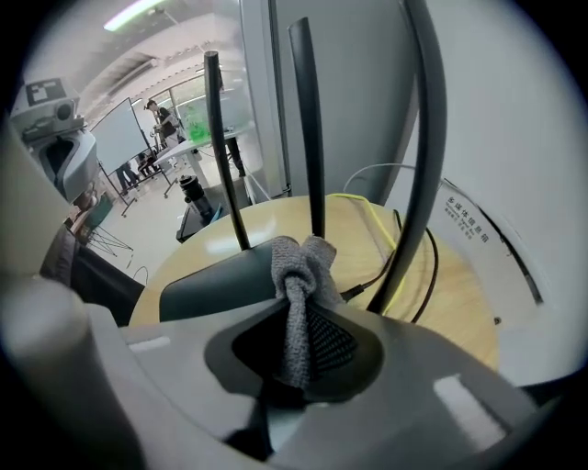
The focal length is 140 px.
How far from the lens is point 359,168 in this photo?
42.5 centimetres

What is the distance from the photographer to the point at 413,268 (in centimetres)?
16.2

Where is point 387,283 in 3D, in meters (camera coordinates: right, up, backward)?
(0.050, -0.028, -0.065)

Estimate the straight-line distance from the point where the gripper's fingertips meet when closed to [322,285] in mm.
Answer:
31

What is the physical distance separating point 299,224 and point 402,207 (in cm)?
28.6

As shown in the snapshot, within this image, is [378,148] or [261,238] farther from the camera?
[378,148]

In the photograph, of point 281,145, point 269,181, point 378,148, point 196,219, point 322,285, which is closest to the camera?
point 322,285

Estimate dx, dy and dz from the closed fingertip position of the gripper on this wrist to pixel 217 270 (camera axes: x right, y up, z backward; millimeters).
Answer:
(-75, 13, -27)

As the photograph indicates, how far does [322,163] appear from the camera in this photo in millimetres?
88

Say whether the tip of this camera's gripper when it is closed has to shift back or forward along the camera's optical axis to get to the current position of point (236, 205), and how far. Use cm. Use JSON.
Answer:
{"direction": "forward", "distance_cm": 2.1}

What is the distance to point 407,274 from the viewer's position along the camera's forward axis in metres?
0.159

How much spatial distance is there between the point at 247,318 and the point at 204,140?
3.197 feet

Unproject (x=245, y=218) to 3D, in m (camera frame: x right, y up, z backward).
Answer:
(-0.091, 0.025, -0.247)

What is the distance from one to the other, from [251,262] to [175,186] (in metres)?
3.457

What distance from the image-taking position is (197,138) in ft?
2.063

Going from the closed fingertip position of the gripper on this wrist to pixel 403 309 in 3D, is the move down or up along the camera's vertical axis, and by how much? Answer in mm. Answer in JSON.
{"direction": "down", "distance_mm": 42}

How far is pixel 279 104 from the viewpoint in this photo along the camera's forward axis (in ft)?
0.671

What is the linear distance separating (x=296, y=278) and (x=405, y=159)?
0.367 meters

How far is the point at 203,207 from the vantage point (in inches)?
23.60

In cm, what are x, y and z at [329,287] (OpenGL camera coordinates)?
(2.9, -4.8, -11.2)

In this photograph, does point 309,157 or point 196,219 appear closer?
point 309,157

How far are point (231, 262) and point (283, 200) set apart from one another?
17.1 cm

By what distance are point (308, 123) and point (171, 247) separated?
2.031 meters

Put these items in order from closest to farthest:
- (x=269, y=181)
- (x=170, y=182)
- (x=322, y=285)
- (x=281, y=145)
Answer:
(x=322, y=285)
(x=281, y=145)
(x=269, y=181)
(x=170, y=182)

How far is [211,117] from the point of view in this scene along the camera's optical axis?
0.071 metres

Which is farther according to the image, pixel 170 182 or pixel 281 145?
pixel 170 182

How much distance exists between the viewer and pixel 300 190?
1.236ft
